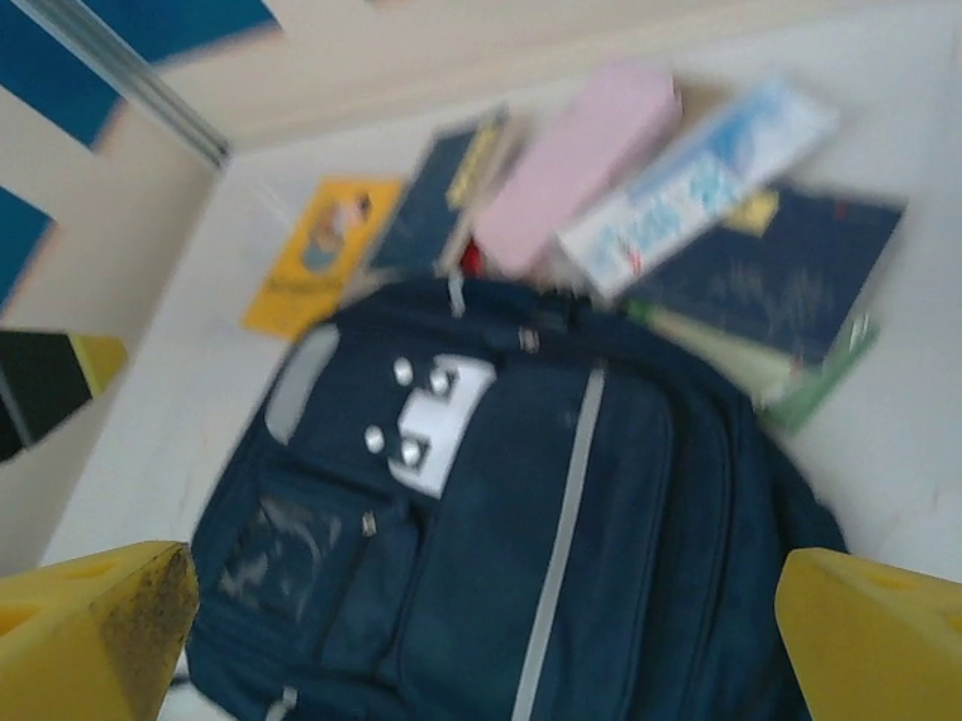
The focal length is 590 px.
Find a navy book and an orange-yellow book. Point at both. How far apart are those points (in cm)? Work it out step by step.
Navy book: at (776, 277), depth ≈ 40.6 cm
Orange-yellow book: at (349, 211), depth ≈ 67.6 cm
Difference in the image plane ≈ 37.1 cm
Depth difference = 67.6 - 40.6 = 27.0 cm
Straight-line distance = √(difference in the image plane² + depth difference²) = √(37.1² + 27.0²) = 45.9 cm
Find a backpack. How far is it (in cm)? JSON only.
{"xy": [492, 503], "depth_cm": 37.5}
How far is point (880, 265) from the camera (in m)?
0.401
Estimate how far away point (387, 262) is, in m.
0.596
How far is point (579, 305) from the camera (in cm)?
45.6
